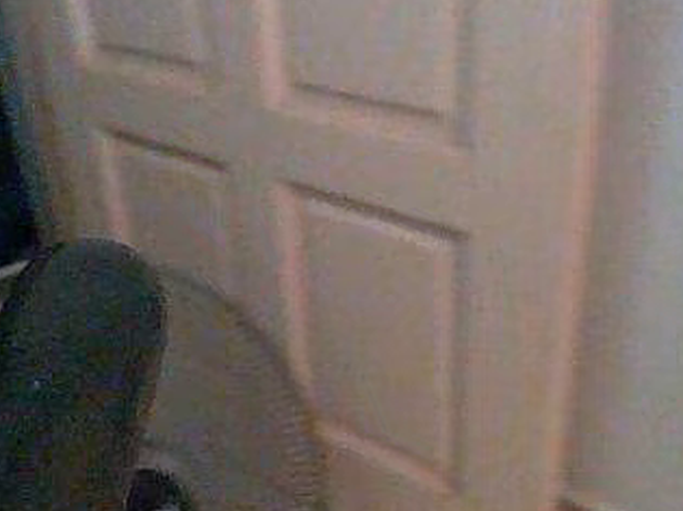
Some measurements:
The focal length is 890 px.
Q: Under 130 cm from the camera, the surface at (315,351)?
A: yes
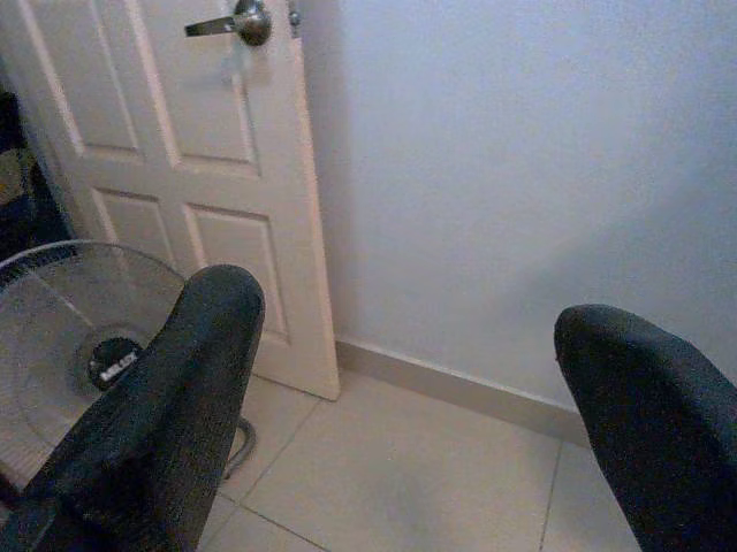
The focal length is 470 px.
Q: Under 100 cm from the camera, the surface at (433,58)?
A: yes
